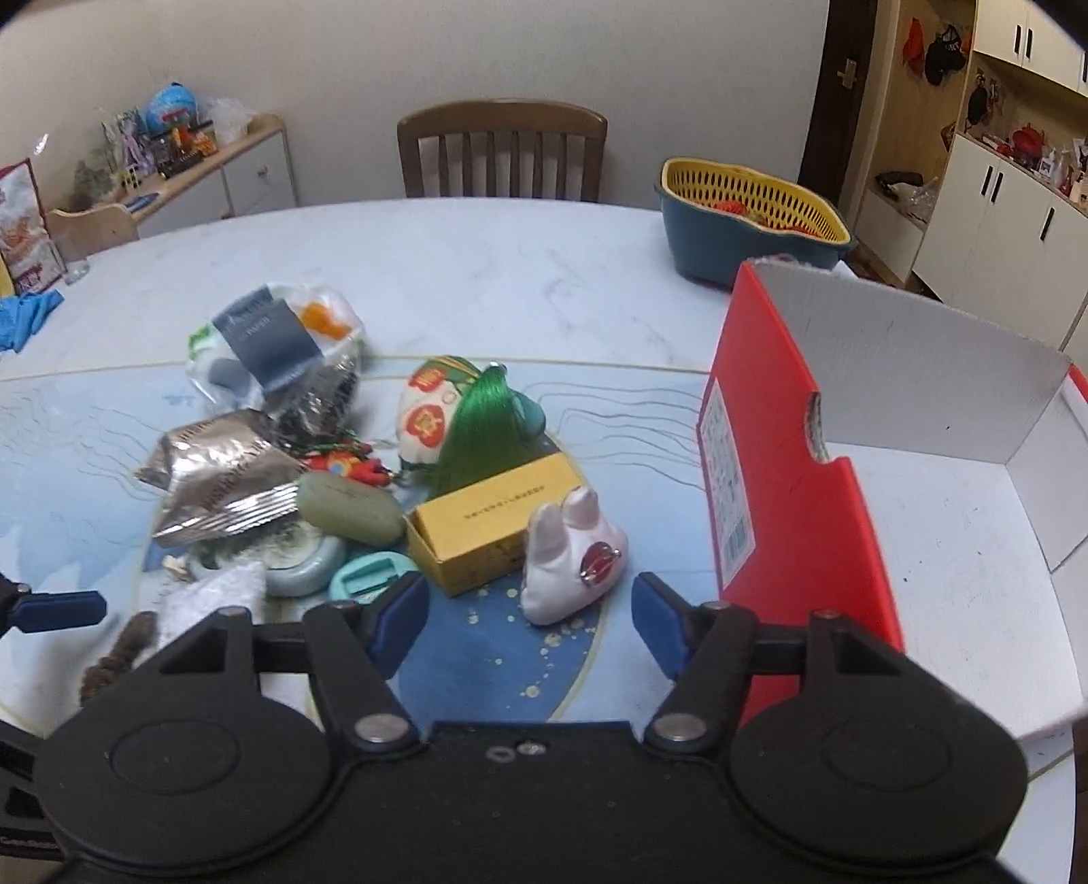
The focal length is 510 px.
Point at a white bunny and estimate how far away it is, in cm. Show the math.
Position in the image: (572, 565)
Opposite edges: (522, 581), (616, 525)
Span in pixels = √((616 − 522)² + (581 − 525)²) = 109 px
Actual span ≈ 4.3 cm
Depth = focal length × actual span / span in pixels = 510 × 4.3 / 109 = 20.1 cm
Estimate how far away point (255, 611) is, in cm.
18.4
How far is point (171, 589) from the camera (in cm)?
20.8
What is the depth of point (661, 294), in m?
0.387
